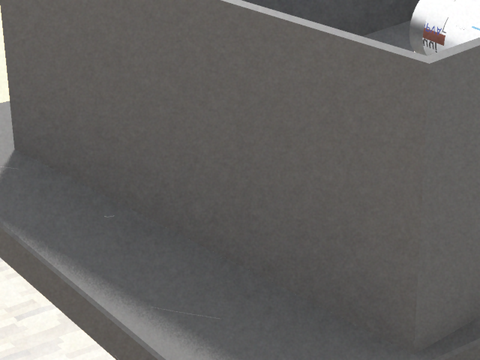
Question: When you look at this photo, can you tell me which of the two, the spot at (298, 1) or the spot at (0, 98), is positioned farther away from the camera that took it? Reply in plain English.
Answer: The spot at (0, 98) is farther.

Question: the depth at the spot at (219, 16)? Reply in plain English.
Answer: The spot at (219, 16) sits about 71.3 centimetres away.

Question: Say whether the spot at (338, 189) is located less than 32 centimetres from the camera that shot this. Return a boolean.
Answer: False

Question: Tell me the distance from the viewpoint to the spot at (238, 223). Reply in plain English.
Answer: The depth is 75.9 centimetres.

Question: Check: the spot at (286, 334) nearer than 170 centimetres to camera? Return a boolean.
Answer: True

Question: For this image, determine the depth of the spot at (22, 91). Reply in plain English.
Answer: Roughly 90.9 centimetres from the viewpoint.

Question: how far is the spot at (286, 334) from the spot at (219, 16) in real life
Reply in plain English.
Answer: Roughly 18.8 centimetres.

